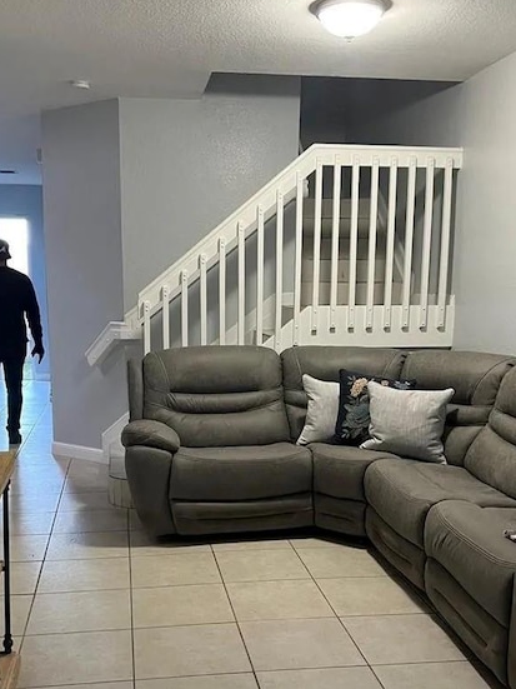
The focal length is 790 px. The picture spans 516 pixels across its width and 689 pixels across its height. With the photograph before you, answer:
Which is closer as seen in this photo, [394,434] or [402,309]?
[394,434]

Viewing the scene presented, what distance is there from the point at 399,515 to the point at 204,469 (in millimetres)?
1020

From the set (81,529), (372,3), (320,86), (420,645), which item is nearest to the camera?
(420,645)

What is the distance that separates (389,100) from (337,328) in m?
2.09

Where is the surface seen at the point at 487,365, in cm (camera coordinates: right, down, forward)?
(114, 11, 398)

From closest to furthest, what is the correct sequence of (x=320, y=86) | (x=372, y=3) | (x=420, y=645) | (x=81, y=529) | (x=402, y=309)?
(x=420, y=645) < (x=372, y=3) < (x=81, y=529) < (x=402, y=309) < (x=320, y=86)

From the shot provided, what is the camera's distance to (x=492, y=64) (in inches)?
177

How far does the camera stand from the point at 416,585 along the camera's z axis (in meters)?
3.15

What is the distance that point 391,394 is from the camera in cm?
403

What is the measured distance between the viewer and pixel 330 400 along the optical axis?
166 inches

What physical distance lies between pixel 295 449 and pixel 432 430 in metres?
0.69

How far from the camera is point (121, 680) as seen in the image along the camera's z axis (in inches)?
98.8

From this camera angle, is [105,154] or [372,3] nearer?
[372,3]

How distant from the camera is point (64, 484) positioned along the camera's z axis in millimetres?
4966

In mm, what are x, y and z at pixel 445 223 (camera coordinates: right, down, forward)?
(1129, -723, 4917)

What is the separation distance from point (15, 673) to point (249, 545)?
1580 mm

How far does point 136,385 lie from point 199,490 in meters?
0.77

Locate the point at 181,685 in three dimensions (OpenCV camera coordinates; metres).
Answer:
(-0.25, 1.11, 2.49)

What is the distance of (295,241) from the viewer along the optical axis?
5124mm

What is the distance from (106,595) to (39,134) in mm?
4400

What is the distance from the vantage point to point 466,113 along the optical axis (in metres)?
4.85

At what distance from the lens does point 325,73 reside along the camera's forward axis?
4.64 metres

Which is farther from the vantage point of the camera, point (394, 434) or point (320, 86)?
point (320, 86)
